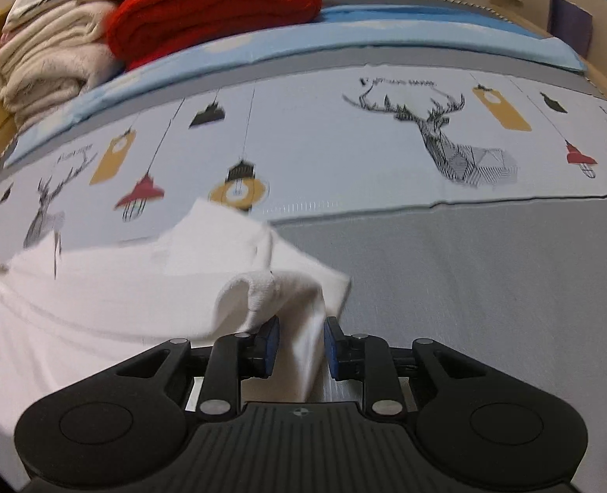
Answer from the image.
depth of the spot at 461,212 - 24.6 centimetres.
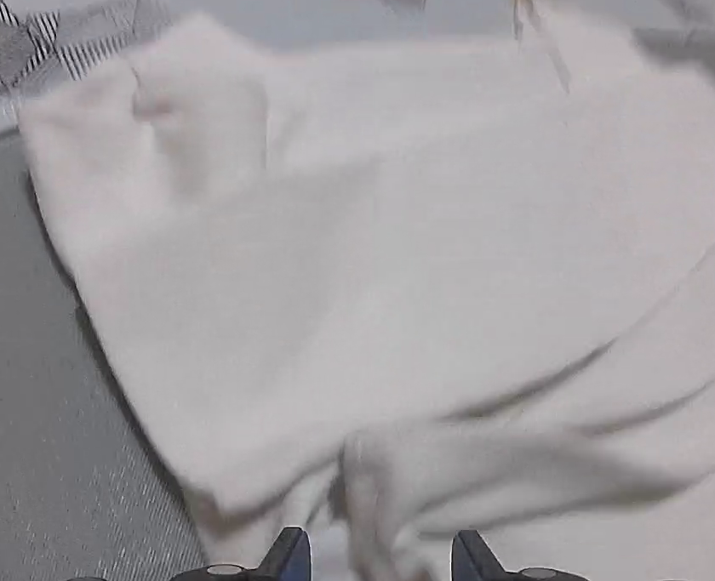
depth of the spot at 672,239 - 30.9 centimetres.
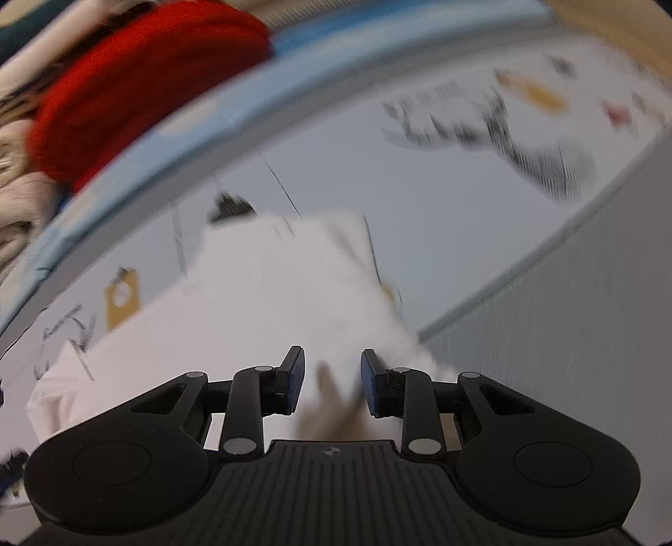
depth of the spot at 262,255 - 28.0 centimetres.
